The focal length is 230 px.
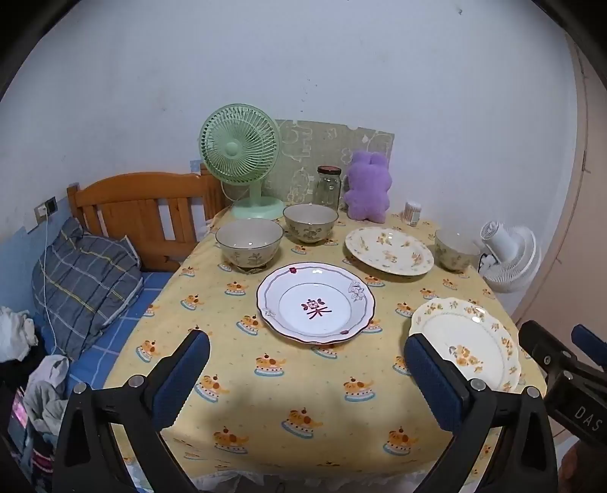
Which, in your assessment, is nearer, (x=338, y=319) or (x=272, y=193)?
(x=338, y=319)

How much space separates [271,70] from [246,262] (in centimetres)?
61.3

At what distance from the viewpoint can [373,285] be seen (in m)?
0.430

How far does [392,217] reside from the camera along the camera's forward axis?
0.740 meters

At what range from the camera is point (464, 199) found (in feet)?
2.376

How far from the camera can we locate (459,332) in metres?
0.322

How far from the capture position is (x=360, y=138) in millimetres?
652

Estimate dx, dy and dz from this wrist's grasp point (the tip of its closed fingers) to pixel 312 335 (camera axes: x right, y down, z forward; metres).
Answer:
(0.008, 0.061, 0.180)

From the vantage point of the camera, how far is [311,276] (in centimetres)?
41.1

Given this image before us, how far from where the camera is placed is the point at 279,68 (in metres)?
0.527

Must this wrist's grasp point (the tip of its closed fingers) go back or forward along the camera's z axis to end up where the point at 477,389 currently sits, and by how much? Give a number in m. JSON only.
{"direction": "back", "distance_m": 0.072}

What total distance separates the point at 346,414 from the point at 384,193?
0.602 m

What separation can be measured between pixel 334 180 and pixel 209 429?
652 millimetres

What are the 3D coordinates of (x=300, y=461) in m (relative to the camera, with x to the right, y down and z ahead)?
(-0.006, 0.200, 0.175)

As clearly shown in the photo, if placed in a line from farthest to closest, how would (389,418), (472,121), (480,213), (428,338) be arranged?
(480,213) > (472,121) > (428,338) > (389,418)

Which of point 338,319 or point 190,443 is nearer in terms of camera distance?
point 190,443

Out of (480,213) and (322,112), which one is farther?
(480,213)

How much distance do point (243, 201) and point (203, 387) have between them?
573mm

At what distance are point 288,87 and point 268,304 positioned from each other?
64.7 centimetres

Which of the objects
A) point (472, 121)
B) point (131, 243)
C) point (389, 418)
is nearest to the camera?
point (389, 418)

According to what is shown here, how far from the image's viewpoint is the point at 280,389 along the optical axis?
9.82 inches

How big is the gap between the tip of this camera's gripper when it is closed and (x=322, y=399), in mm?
166

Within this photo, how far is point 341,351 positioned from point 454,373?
0.247 m

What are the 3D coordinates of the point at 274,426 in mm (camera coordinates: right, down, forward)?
(-35, 175, 208)

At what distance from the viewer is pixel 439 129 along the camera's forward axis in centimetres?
59.7

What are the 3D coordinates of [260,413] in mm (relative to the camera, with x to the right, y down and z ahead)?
(-51, 166, 219)

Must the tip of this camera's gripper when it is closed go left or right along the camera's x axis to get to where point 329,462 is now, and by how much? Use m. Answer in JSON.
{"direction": "right", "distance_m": 0.024}
